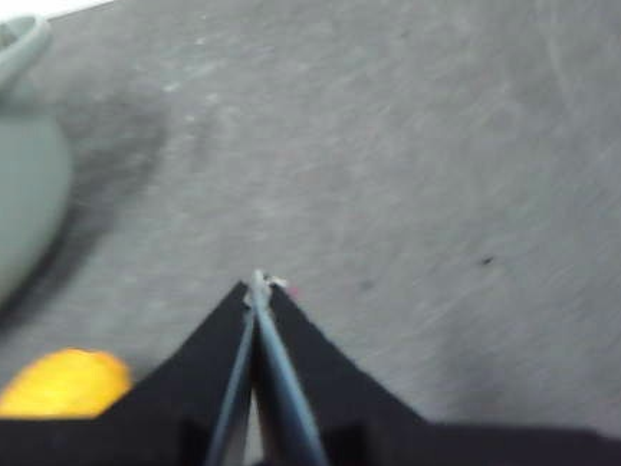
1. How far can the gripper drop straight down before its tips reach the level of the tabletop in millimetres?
119
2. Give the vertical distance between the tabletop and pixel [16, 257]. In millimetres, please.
34
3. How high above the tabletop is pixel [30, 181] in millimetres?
57
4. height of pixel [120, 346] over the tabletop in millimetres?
0
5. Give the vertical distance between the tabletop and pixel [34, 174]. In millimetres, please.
58
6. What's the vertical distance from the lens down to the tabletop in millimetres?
212
